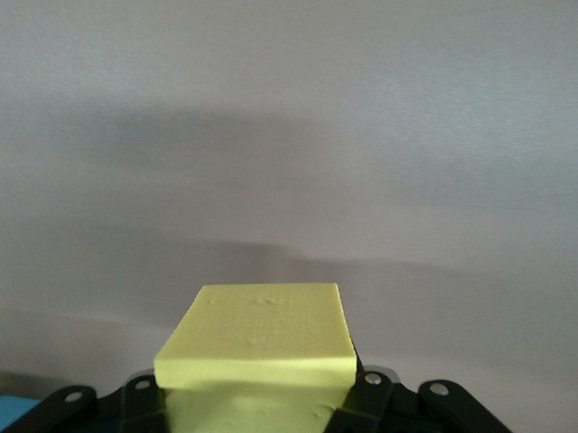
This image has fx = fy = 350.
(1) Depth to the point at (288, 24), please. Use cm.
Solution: 18.9 centimeters.
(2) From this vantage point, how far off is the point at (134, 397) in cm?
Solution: 10.5 centimeters.
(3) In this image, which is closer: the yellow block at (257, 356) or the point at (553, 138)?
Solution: The yellow block at (257, 356).
